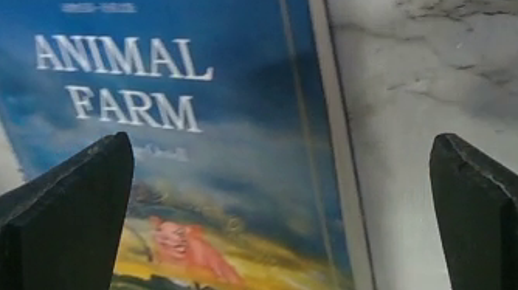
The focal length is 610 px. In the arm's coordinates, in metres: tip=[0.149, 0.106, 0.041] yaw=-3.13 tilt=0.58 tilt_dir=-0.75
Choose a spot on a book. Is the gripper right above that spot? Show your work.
Book: pixel (151, 8)
Where the gripper would land: (310, 114)
Offset right in the picture ≈ -0.050 m
Offset up in the picture ≈ 0.023 m
Picture right, in the arm's axes = (cos(yaw), sin(yaw)) = (cos(-3.13), sin(-3.13)) = (-1.000, -0.012)
Picture up, in the arm's axes = (-sin(yaw), cos(yaw)) = (0.012, -1.000)
Move = offset right × picture right + offset up × picture up = -0.050 × (-1.000, -0.012) + 0.023 × (0.012, -1.000) = (0.050, -0.022) m
New position = tip + move = (0.149, 0.106) + (0.050, -0.022) = (0.199, 0.084) m
Distance to move = √(0.050² + (-0.022)²) = 0.055 m
Lined up (within 0.02 m)? 0.055 ≥ 0.02, so no
